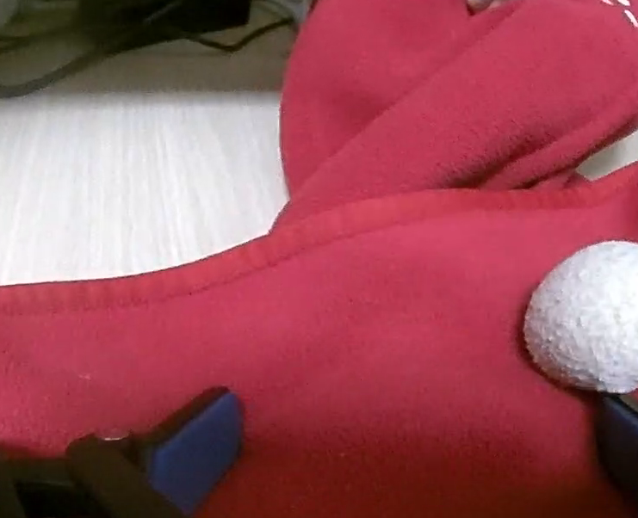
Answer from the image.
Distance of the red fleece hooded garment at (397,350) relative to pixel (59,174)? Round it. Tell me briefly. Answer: About 20cm apart.
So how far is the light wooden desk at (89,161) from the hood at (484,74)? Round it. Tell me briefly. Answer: Approximately 18cm.
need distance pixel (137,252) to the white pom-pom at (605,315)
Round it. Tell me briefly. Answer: 18cm or so.
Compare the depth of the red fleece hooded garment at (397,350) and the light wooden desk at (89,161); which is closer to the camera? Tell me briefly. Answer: The red fleece hooded garment is the nearer one.
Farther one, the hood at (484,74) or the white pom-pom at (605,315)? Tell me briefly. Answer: It would be the hood.
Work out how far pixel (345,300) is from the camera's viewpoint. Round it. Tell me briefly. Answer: Pixel (345,300) sits about 16cm away.
